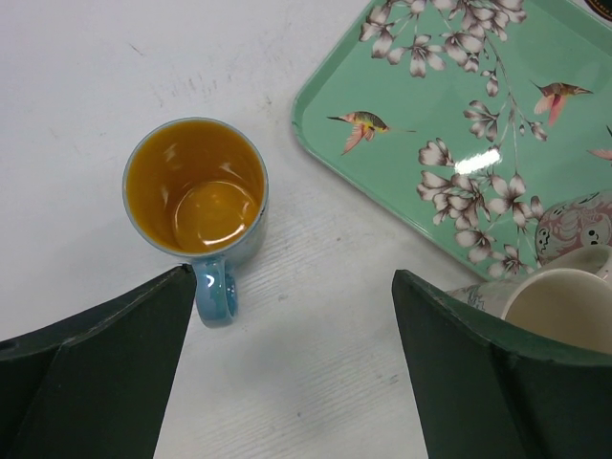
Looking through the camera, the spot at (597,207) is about 0.294 m away.
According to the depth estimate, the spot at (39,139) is 0.326 m from the camera.
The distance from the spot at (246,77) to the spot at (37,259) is 0.242 m.
